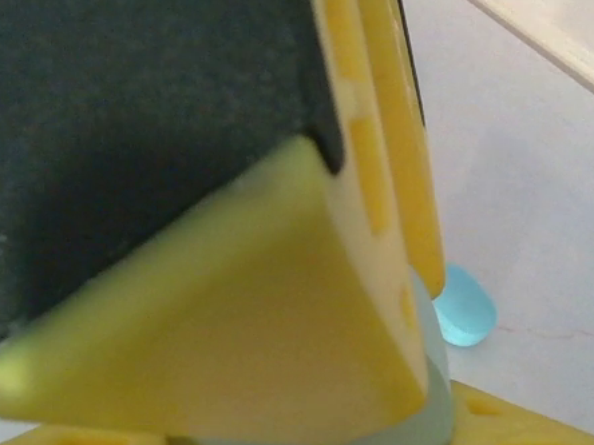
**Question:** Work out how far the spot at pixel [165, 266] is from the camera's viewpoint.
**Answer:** 1.5 inches

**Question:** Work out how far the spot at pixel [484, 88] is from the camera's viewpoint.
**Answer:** 21.4 inches

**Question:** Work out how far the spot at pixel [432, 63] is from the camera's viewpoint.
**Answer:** 22.0 inches

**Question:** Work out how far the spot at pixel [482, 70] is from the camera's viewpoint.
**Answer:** 22.2 inches

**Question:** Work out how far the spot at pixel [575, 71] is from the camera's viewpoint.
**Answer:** 23.1 inches

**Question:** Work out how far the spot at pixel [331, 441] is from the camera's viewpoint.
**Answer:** 2.4 inches

